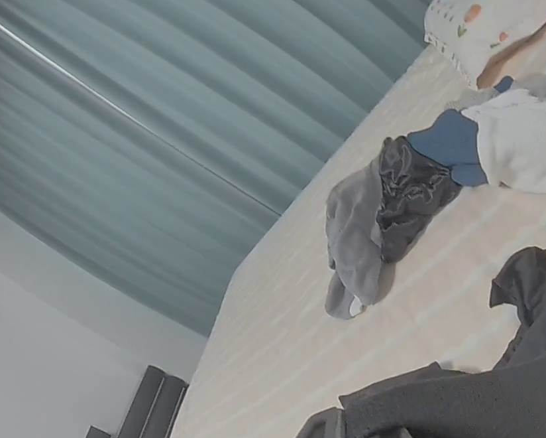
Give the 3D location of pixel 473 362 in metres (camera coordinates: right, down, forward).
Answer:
(0.197, 0.145, 0.288)

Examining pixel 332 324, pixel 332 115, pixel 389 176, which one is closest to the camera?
pixel 389 176

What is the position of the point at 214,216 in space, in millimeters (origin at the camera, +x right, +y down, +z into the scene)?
(-374, -15, 2204)

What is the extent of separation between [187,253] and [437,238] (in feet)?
7.200

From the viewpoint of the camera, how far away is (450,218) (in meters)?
0.459

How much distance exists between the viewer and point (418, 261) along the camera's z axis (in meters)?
0.475

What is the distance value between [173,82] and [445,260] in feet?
5.566

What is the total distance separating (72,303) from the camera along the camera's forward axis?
2.674 m

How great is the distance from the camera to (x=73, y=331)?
2631mm

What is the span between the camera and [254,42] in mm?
1525

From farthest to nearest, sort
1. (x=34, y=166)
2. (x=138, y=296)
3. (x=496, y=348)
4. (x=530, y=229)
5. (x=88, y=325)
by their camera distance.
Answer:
(x=138, y=296) → (x=88, y=325) → (x=34, y=166) → (x=530, y=229) → (x=496, y=348)

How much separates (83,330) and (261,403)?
8.253 ft

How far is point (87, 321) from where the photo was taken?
8.731ft

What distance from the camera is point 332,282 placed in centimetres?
63.2

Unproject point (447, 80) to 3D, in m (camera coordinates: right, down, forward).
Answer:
(0.411, -0.343, 0.729)

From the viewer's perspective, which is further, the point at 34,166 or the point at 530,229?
the point at 34,166

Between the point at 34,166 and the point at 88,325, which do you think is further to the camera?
the point at 88,325

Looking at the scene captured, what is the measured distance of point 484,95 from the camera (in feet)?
1.339

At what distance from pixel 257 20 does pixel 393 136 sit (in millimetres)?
994

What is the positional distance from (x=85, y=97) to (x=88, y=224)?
3.360 feet

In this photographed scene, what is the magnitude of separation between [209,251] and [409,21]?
1859mm

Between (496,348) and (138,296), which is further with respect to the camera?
(138,296)

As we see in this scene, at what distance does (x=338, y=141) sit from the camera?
1717 millimetres
